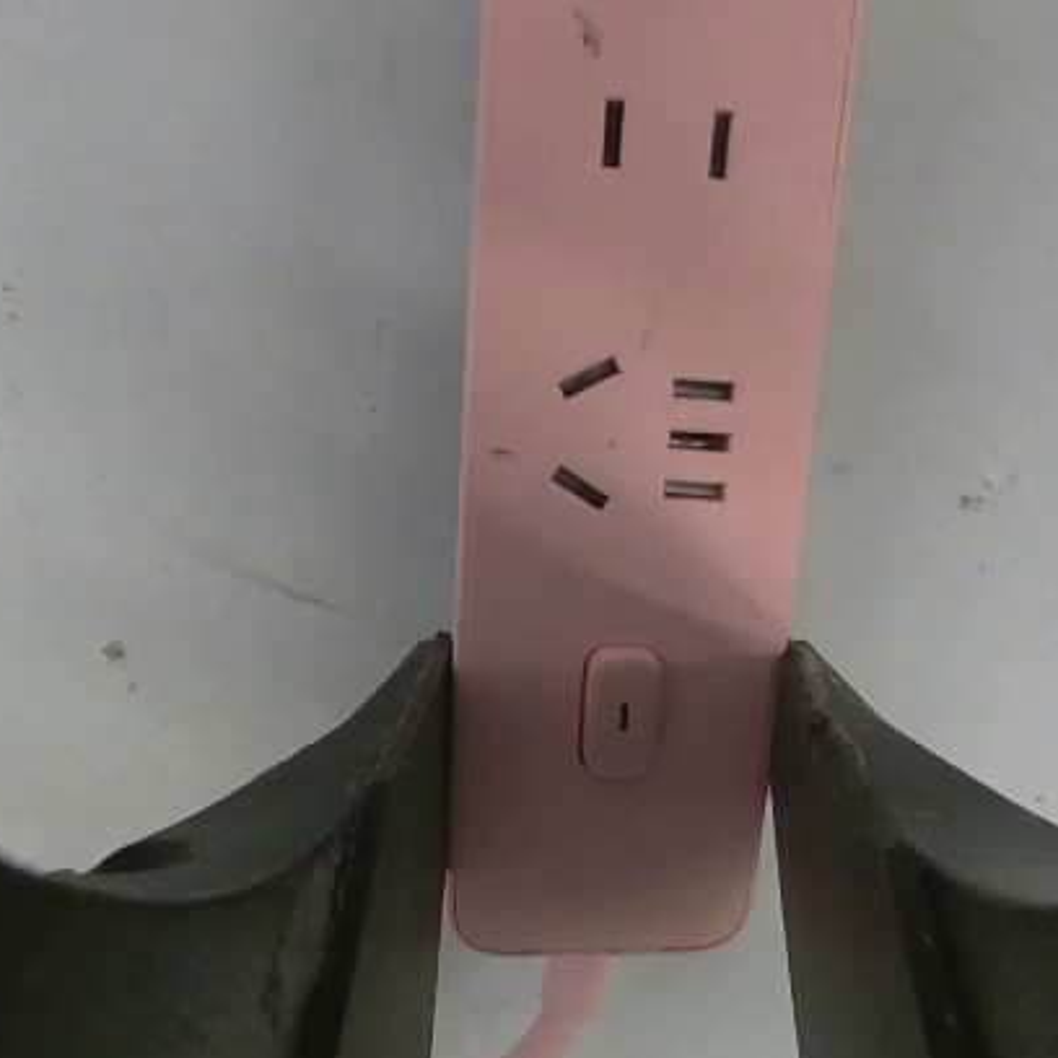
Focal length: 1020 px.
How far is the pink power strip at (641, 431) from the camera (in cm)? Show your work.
True size ≈ 4.4 cm
Opposite edges: (465, 423), (809, 440)
Apparent size = √((809 − 465)² + (440 − 423)²) = 344 px
Depth = focal length × true size ÷ apparent size = 1020 × 4.4 ÷ 344 = 13.0 cm
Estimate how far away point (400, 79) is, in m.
0.148
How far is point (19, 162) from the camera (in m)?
0.157
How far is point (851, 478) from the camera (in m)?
0.154
